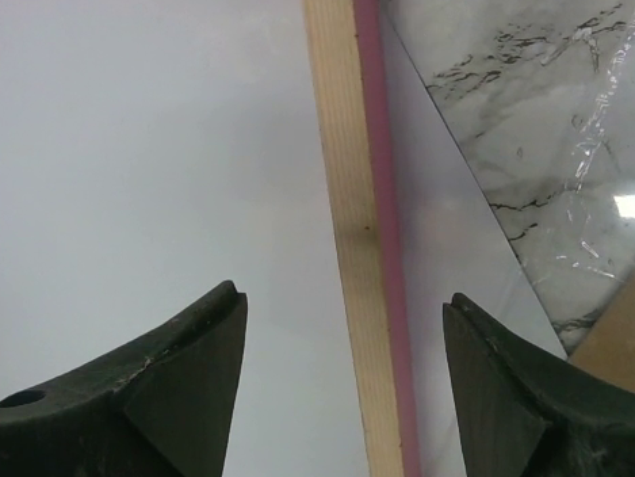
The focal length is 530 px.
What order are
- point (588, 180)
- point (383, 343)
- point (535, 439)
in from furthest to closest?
1. point (383, 343)
2. point (588, 180)
3. point (535, 439)

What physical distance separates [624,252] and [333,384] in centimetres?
12.8

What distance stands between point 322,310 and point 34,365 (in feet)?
0.638

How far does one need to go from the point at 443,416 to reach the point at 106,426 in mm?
165

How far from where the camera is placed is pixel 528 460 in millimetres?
76

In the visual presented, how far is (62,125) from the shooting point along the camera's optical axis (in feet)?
0.757

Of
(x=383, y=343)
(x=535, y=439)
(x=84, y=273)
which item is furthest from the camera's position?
(x=84, y=273)

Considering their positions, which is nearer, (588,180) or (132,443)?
(132,443)

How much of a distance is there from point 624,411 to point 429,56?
0.403ft

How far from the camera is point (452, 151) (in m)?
0.169

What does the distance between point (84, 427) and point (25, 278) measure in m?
0.244

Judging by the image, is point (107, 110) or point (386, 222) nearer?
point (386, 222)

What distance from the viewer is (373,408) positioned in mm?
197

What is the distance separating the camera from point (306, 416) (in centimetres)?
24.5

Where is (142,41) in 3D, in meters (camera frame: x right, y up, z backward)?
(-0.064, 0.072, -0.199)

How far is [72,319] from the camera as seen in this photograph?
28.3 centimetres

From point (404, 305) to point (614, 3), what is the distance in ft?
0.385

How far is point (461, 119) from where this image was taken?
0.537 feet

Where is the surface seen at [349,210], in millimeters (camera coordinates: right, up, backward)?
(11, 9, -169)

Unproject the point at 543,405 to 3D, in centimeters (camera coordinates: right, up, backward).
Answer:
(3.1, -2.3, -7.1)

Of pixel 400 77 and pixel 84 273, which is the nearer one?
pixel 400 77

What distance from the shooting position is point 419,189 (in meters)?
0.178

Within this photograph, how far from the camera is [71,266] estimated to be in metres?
0.266
